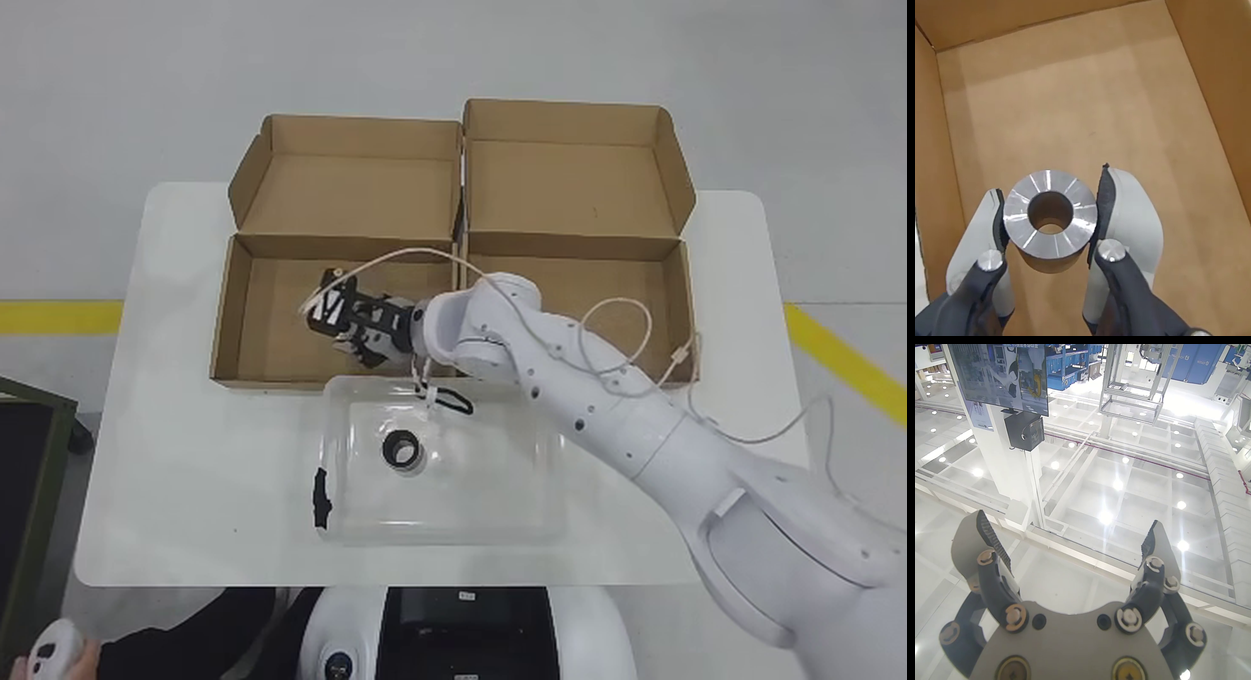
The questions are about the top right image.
- To pick up the metal bushing at (x=1018, y=220), how wide is it across?
- approx. 3.7 centimeters
